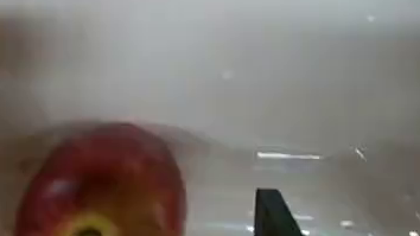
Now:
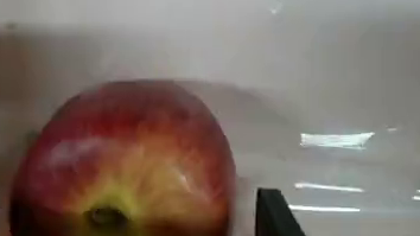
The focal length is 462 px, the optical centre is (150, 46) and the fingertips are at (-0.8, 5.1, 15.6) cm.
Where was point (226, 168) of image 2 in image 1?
[180, 202]
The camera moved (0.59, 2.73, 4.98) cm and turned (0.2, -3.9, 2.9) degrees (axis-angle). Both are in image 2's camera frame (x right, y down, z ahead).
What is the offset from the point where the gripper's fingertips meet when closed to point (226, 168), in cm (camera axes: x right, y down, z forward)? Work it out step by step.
Match in image 1: (180, 202)
Lens distortion: small
Without the rotation = (180, 202) rotated by (-0.2, 3.9, -2.9) degrees = (220, 202)
Parallax in y = 202 - 168 = 34 px
Pixels from centre = 202 - 46 = 156 px
Depth = (focal length * move down - pixels from centre * move ahead) / parallax = (462 * 2.73 - 156 * 4.98) / 34 = (1261.26 - 776.88) / 34 = 484.38 / 34 = 14.2 cm
Right of the camera = (x - centre x) * depth / focal length = (226 - 150) * 14.2 / 462 = 2.3 cm
Down from the camera = (y - centre y) * depth / focal length = (168 - 46) * 14.2 / 462 = 3.7 cm
From the fingertips = (right, down, depth) - fingertips = (2.3, 3.7, 14.2) - (-0.8, 5.1, 15.6) = (3.1, -1.4, -1.4) cm
Between the fingers? maybe
